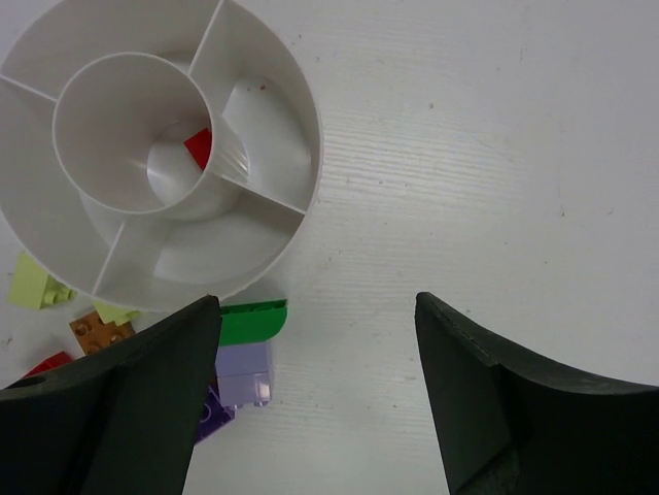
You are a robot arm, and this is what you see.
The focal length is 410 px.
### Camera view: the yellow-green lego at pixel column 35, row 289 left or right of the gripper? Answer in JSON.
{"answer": "left"}

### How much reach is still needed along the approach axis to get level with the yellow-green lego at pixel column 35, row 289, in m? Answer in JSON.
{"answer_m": 0.056}

